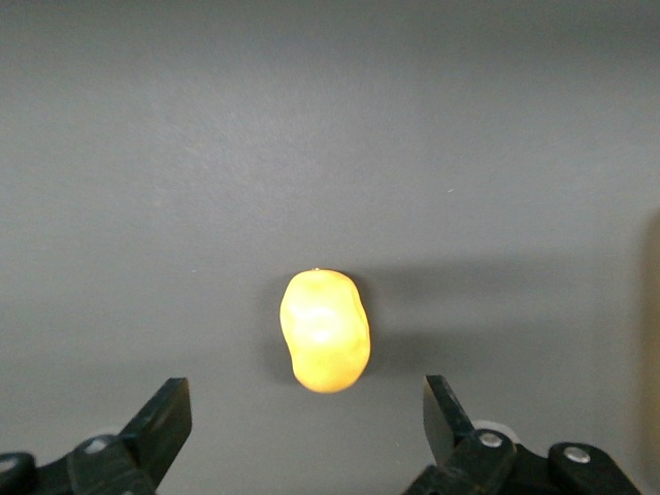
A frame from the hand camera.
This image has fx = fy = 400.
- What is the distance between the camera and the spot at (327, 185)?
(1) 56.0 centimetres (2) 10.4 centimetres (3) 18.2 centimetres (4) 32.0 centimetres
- 4
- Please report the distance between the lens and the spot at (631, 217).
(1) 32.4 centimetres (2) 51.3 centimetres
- 1
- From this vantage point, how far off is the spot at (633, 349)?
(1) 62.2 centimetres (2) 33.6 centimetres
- 2
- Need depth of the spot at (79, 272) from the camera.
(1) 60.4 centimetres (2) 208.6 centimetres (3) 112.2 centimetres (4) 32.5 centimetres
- 4
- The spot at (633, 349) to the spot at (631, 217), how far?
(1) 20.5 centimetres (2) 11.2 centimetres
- 2
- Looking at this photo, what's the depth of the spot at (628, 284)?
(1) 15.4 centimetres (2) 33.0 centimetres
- 2
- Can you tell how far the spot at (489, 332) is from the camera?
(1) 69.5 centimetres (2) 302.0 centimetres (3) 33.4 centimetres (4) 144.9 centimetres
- 3
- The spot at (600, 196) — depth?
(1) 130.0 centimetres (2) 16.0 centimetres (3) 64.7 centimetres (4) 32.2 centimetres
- 4
